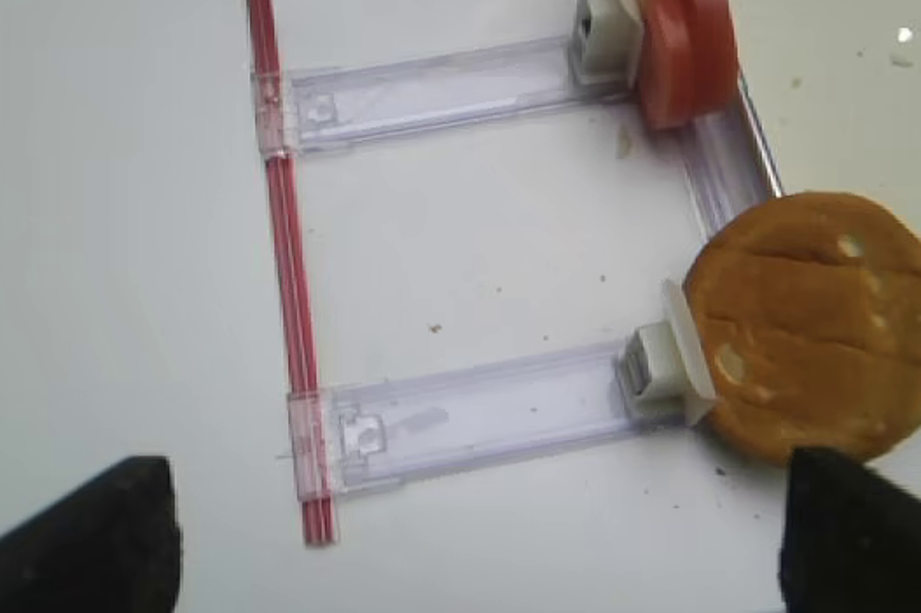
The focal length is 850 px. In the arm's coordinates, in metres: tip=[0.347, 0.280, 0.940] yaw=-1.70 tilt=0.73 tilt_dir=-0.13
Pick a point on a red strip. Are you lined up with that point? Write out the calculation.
Red strip: at (320, 530)
Going straight down, the gripper lands at: (474, 580)
Gap right in the image ≈ -0.054 m
Gap up in the image ≈ 0.017 m
Image right, in the arm's axes = (cos(yaw), sin(yaw)) = (cos(-1.70), sin(-1.70)) = (-0.129, -0.992)
Image up, in the arm's axes = (-sin(yaw), cos(yaw)) = (0.992, -0.129)
Move = gap right × image right + gap up × image up = -0.054 × (-0.129, -0.992) + 0.017 × (0.992, -0.129) = (0.024, 0.051) m
Target = tip + move = (0.347, 0.280) + (0.024, 0.051) = (0.371, 0.331) m
Distance to move = √(0.024² + 0.051²) = 0.056 m
Lined up (within 0.02 m)? 0.056 ≥ 0.02, so no
